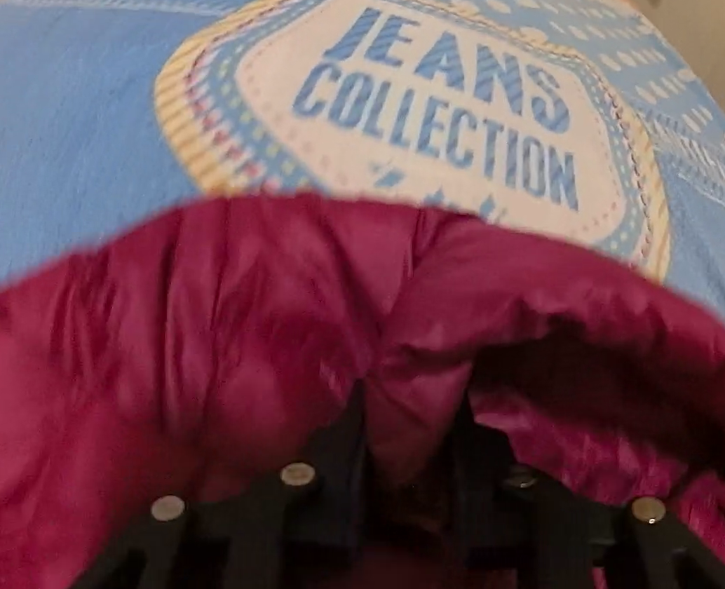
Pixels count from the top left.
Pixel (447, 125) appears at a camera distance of 21.5 centimeters.
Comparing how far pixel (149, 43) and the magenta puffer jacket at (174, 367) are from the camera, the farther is pixel (149, 43).
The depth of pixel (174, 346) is 10.2 centimeters.
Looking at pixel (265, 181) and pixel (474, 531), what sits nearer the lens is pixel (474, 531).
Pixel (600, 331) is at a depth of 8.5 centimeters.
